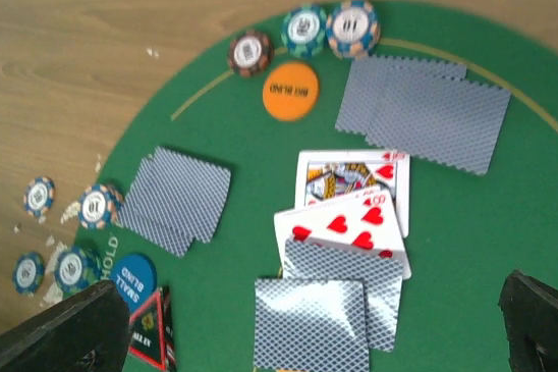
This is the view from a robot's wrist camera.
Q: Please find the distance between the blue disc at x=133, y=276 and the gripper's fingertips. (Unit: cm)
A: 29.4 centimeters in a straight line.
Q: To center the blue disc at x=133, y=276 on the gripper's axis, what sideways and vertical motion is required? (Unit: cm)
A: The in-plane displacement from the gripper axis to the blue disc at x=133, y=276 amounts to 15.3 centimeters to the left and 16.4 centimeters down.
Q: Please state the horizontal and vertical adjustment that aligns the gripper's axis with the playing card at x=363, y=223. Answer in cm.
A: It's 3.4 centimeters to the right and 8.9 centimeters down in the gripper's frame.
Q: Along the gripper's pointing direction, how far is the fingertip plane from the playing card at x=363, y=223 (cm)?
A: Approx. 16.0 centimeters.
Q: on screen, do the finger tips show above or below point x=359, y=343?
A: The finger tips appear above point x=359, y=343 in the photo.
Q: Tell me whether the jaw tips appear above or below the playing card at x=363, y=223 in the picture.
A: The jaw tips appear below the playing card at x=363, y=223 in the picture.
